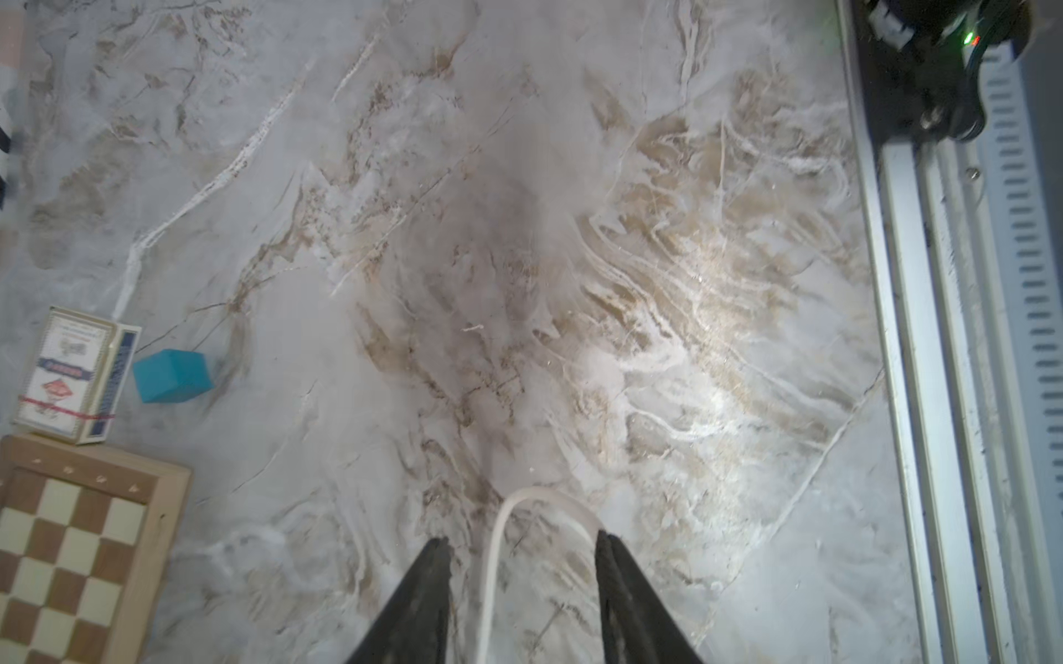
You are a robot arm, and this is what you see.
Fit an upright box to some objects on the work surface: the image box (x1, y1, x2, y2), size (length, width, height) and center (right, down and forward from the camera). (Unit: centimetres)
blue cube: [132, 350, 213, 403]; [3.3, 3.3, 2.9]; [-27.0, 3.3, 27.8] cm

